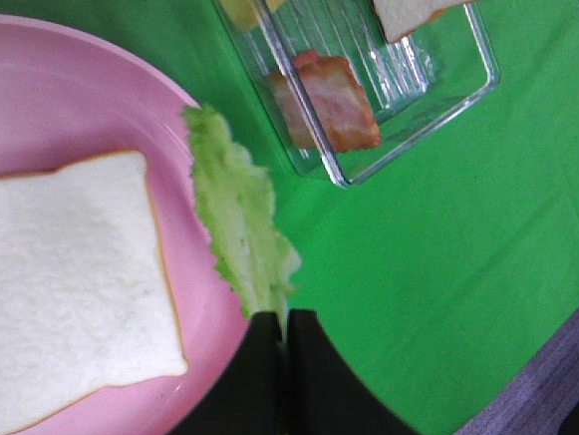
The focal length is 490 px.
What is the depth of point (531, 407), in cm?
151.0
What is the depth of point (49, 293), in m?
0.20
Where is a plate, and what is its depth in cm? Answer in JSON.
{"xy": [55, 97], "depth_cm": 21.2}
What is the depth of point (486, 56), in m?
0.30
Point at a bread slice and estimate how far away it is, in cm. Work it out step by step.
Location: (70, 313)
Opposite edges: (30, 175), (75, 400)
Apparent size = sqrt((75 - 30)^2 + (400 - 175)^2) = 229 px
Actual size ≈ 9.5 cm
Distance = focal length * actual size / apparent size = 490 * 9.5 / 229 = 20.3 cm
